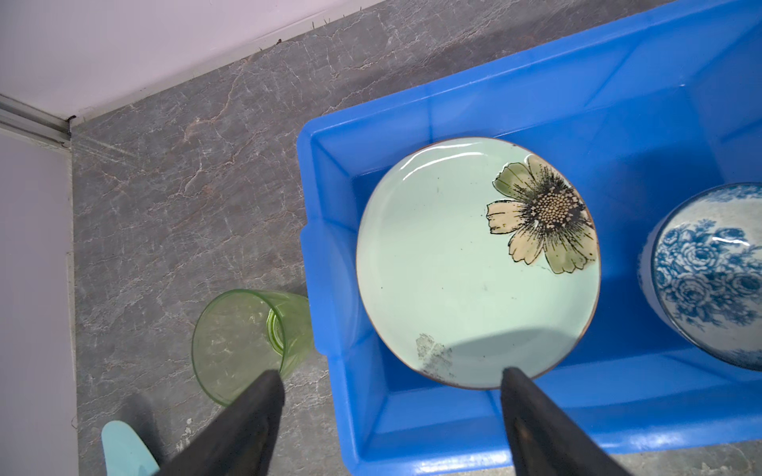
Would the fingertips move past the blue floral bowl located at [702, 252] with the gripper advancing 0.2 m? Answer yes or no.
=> Yes.
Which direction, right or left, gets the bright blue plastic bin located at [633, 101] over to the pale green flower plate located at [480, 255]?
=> Left.
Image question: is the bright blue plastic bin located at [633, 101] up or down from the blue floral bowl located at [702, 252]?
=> Up.
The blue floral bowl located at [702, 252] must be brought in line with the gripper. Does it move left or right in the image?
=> Left.
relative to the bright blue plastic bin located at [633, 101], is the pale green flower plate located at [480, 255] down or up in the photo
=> Down.
